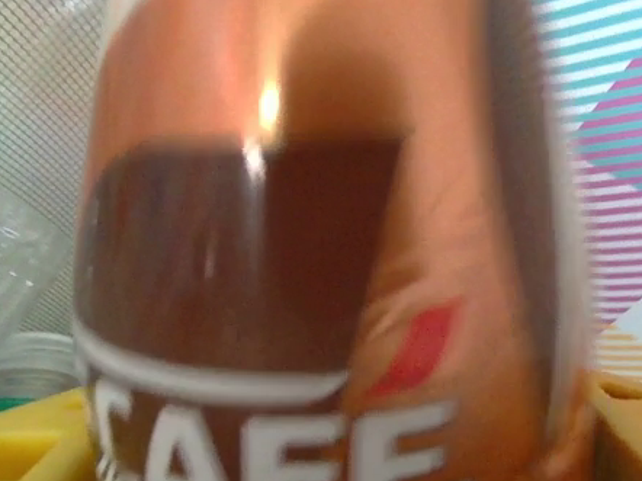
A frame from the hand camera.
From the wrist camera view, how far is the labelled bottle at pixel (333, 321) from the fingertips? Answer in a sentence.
Distance is 4.8 cm.
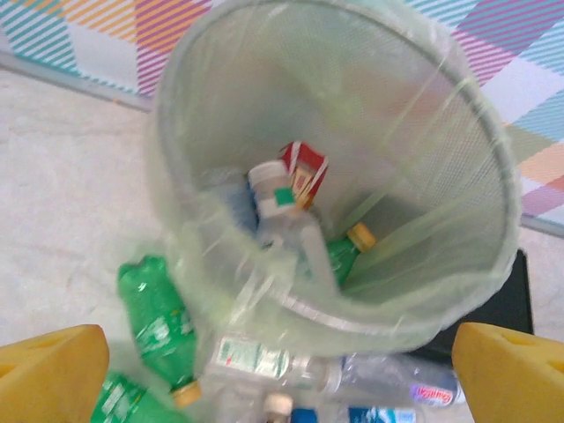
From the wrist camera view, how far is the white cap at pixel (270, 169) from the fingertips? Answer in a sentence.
Distance is 27.4 cm.
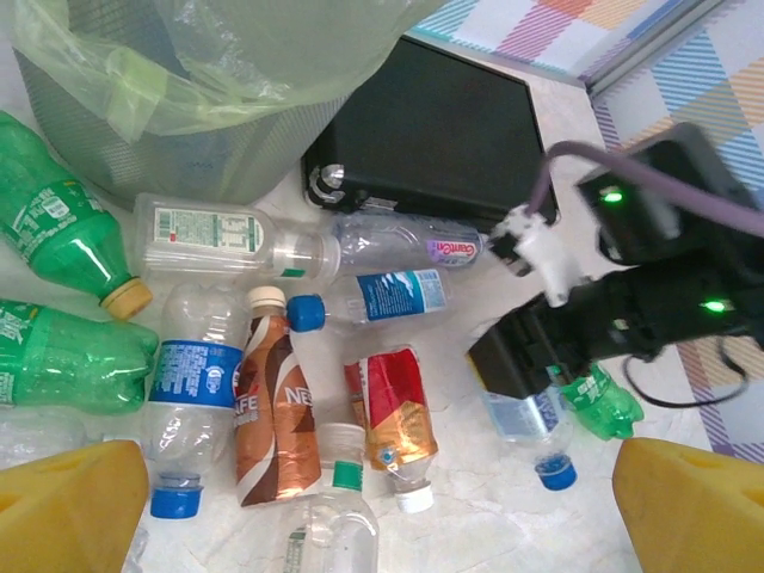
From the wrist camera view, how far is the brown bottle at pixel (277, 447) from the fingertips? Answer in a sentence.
Distance is 24.5 cm.
